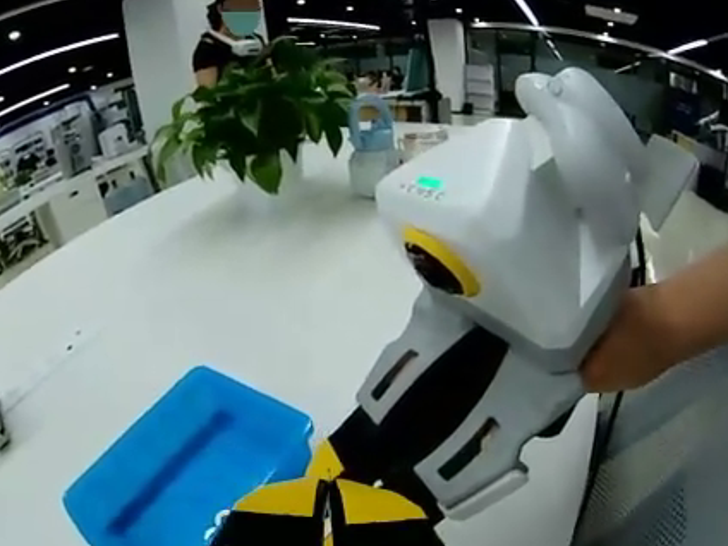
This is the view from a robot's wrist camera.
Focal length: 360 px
Prompt: What is the direct line distance between the potted plant at pixel x=263, y=115 and pixel x=117, y=217, in cm?
Response: around 64.8 cm

Prompt: If you stretched a string from pixel x=407, y=208 straight to pixel x=335, y=198, how long would it be, in cm?
Response: around 64.5 cm

Prompt: Looking at this photo, what's the depth of the potted plant at pixel x=263, y=115, in cm?
Response: around 52.4 cm

Prompt: Which is nearer to the camera, would you say: pixel x=117, y=217 or pixel x=64, y=448?
Response: pixel x=64, y=448

Prompt: quick q: pixel x=407, y=208 under 20 cm from the cam? Return a boolean.
Response: true

